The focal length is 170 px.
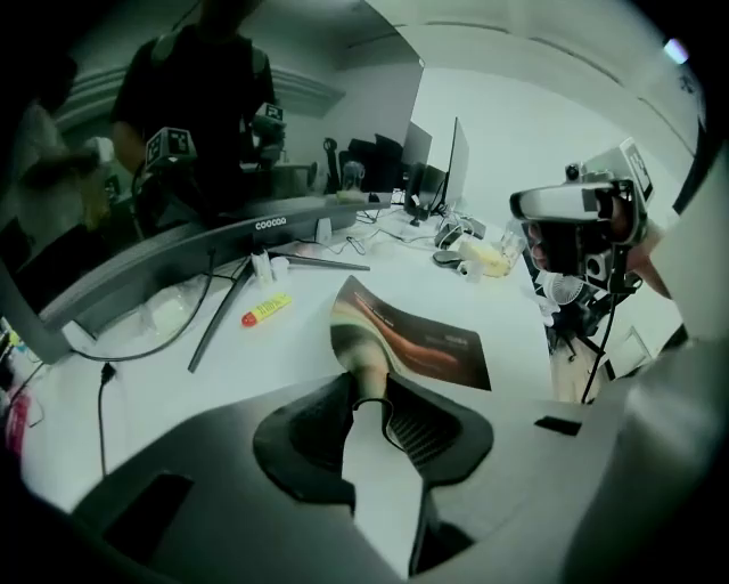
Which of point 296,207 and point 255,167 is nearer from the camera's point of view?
point 255,167

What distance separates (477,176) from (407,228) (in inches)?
40.68

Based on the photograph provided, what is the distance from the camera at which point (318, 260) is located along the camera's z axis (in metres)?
0.321

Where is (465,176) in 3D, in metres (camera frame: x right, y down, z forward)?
(0.672, -0.772, 0.944)

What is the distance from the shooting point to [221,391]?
13.5 centimetres

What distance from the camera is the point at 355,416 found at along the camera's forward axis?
0.148 m

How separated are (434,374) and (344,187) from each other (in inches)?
12.49

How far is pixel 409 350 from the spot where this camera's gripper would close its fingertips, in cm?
11.7

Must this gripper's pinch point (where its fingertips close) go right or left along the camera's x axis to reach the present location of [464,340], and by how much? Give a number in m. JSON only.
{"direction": "right", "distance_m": 0.147}

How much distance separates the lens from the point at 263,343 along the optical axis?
0.191 metres

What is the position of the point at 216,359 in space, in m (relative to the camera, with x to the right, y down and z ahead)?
(-0.177, 0.083, 0.159)

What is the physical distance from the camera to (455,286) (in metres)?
0.361

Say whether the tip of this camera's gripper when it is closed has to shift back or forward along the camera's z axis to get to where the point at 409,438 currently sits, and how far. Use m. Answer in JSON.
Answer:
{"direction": "back", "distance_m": 0.033}

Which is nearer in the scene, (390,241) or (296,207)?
(296,207)

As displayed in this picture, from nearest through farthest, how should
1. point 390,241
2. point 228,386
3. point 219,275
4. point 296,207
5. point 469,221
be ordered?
point 228,386
point 296,207
point 219,275
point 390,241
point 469,221

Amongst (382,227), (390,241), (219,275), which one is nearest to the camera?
(219,275)

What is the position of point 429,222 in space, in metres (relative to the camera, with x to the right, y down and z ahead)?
(0.268, -0.282, 0.669)

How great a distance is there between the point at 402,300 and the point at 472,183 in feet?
4.342

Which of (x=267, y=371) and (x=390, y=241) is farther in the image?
(x=390, y=241)

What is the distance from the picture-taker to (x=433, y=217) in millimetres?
754

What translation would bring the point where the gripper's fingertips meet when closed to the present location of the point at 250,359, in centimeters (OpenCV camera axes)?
(-14.4, 2.8, 6.2)

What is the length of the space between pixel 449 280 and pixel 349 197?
0.283 metres

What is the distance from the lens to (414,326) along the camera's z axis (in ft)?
0.827

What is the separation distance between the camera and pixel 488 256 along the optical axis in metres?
0.408

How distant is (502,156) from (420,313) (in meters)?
1.467

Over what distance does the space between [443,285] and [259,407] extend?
0.377m

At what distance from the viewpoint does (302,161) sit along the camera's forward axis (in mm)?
187
